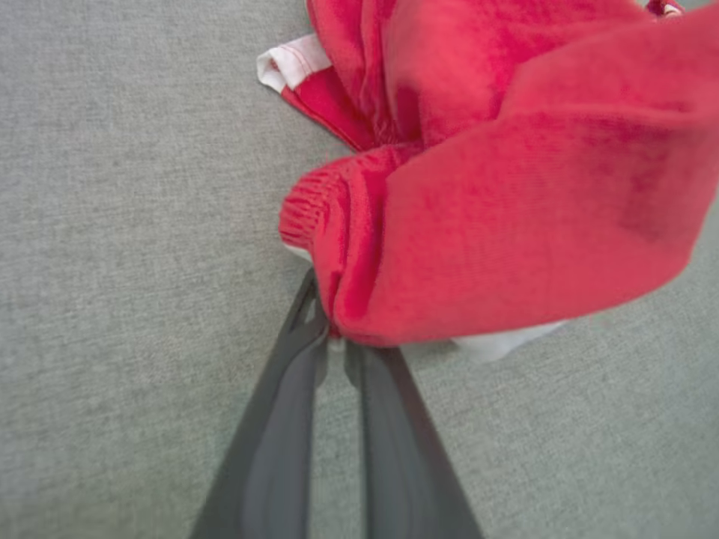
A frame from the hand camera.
The additional distance from the camera to point (670, 478), beyond point (49, 358), is 0.08 metres.
Looking at point (573, 480) and point (688, 422), the one further back is point (688, 422).
As the crow flies, point (571, 367) to point (573, 480) is 0.05 metres.
